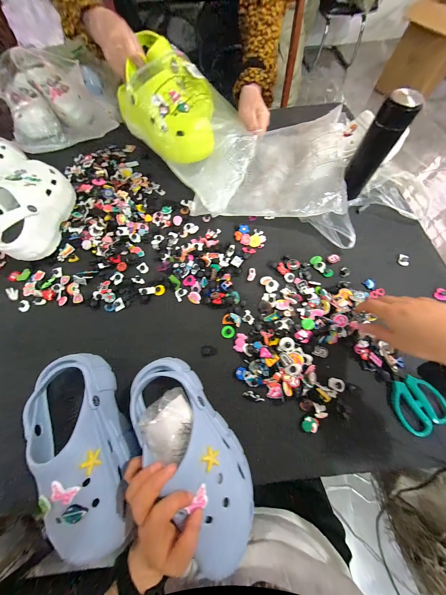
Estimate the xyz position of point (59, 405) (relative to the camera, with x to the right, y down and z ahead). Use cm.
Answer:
(-25.8, 17.1, 30.3)

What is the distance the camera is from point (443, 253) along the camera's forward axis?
1406 mm

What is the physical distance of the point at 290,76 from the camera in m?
0.95

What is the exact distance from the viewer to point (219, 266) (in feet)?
1.40

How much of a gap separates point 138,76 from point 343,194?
50.4cm

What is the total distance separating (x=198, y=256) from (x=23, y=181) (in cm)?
40.8

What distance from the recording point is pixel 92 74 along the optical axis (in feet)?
2.52

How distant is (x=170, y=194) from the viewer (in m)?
0.53

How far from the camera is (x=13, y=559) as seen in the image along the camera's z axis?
2.422 feet

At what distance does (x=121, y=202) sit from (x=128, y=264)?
18.3cm

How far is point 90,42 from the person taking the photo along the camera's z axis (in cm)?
44.4

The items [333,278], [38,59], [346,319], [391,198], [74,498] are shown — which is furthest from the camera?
[38,59]

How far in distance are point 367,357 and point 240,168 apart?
475 millimetres

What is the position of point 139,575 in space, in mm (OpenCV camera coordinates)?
(-101, 334, 231)

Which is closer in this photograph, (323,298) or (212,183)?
(323,298)

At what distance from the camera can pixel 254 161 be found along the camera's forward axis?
0.56 m

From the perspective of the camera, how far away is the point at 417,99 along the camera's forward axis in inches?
13.12

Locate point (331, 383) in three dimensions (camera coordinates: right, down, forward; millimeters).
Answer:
(196, 156, 348)

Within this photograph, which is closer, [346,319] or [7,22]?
[346,319]

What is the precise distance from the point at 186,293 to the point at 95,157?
521mm

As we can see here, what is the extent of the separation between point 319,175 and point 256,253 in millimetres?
239

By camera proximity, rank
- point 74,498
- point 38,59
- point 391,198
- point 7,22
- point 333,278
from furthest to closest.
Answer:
1. point 7,22
2. point 38,59
3. point 391,198
4. point 333,278
5. point 74,498

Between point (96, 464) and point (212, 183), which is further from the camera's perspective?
point (212, 183)
